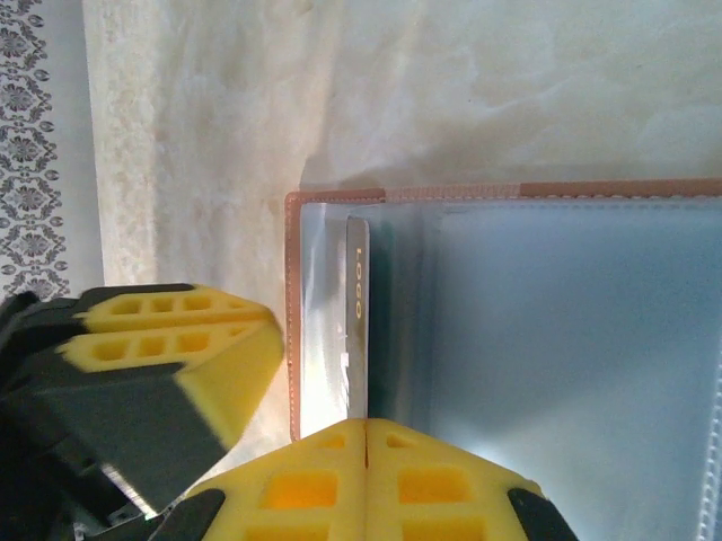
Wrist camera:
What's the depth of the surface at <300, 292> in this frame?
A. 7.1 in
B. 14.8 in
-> A
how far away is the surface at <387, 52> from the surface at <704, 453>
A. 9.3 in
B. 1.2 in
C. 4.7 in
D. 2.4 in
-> C
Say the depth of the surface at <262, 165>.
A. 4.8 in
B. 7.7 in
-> B
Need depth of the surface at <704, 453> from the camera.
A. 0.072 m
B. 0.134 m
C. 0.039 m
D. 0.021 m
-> A
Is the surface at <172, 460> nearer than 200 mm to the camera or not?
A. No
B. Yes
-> B
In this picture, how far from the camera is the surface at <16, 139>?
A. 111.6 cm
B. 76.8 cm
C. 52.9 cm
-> C
